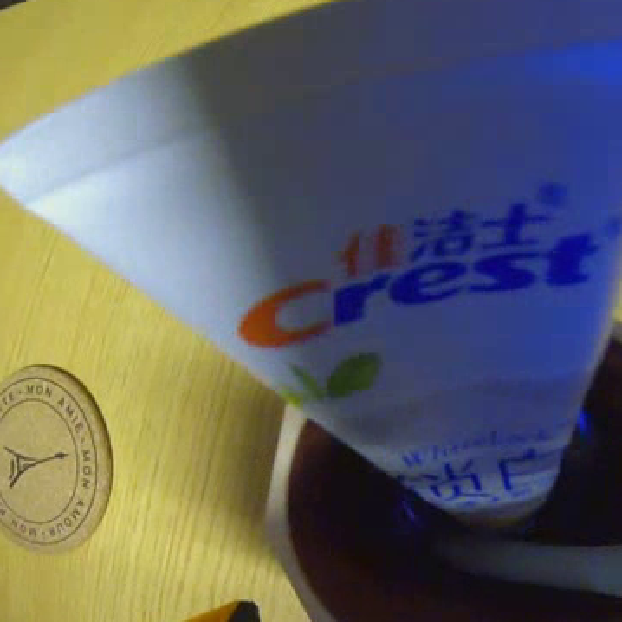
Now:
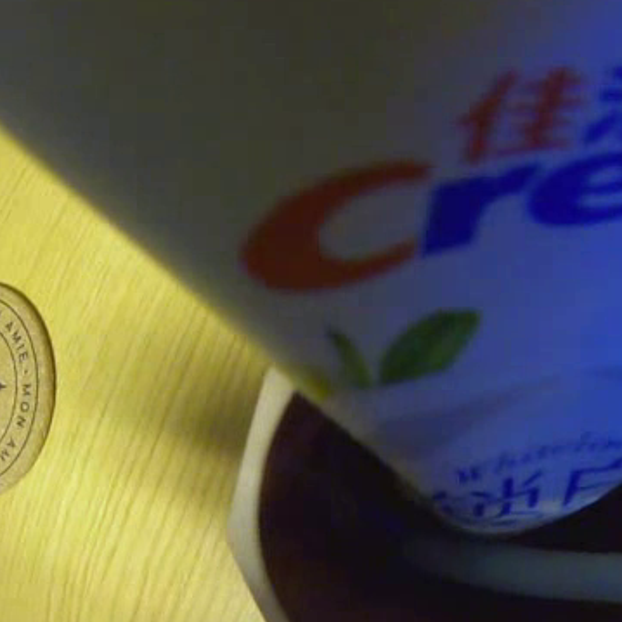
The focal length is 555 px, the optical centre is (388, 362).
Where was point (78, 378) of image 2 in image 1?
[130, 440]
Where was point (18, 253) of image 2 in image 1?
[57, 337]
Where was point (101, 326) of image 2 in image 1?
[142, 392]
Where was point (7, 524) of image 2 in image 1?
[86, 572]
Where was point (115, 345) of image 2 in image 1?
[157, 406]
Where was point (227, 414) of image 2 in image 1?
[261, 446]
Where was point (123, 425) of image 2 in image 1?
[175, 474]
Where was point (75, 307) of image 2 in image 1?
[116, 379]
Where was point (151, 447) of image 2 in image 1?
[202, 489]
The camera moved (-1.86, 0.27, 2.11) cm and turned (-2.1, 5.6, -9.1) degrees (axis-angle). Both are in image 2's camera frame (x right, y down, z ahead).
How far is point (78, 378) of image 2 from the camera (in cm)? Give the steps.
In image 1: (130, 440)
Lens distortion: too large to triangulate
Estimated depth ~ 17.7 cm
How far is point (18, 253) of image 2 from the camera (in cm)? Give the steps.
In image 1: (57, 337)
Lens distortion: too large to triangulate
Estimated depth ~ 18.6 cm
